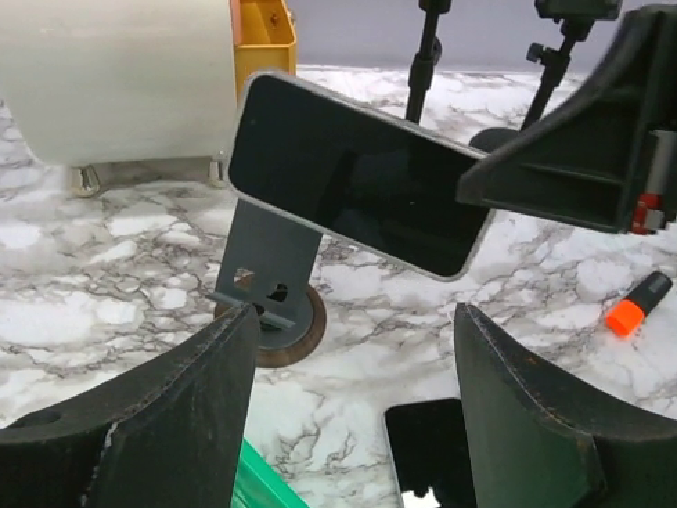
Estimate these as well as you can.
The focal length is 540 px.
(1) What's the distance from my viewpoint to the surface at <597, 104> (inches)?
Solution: 9.2 inches
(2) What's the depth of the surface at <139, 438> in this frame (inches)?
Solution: 3.0 inches
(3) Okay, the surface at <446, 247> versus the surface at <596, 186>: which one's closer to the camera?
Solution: The surface at <596, 186>
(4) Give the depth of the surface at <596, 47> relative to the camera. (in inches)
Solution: 31.6 inches
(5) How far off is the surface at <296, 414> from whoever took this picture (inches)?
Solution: 16.6 inches
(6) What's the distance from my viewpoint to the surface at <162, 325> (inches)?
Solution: 18.0 inches
